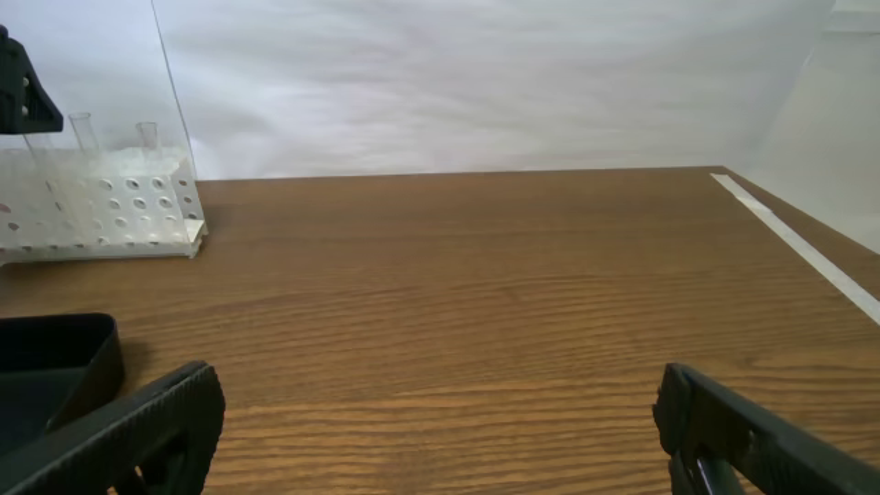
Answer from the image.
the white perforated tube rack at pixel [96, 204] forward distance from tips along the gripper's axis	27.7 centimeters.
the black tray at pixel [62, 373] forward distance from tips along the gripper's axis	12.7 centimeters.
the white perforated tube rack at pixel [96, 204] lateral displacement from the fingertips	33.4 centimeters left.
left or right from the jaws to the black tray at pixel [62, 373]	Left.
